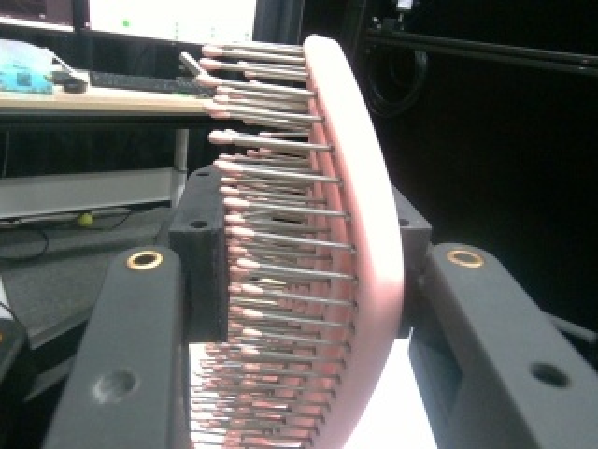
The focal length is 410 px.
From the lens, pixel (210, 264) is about 8 cm away.
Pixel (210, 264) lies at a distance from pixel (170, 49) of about 178 cm.
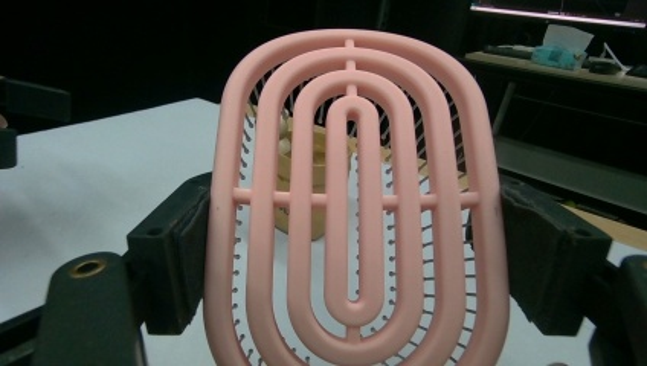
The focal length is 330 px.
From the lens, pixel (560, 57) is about 105 cm away.
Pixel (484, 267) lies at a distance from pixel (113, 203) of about 34 cm.
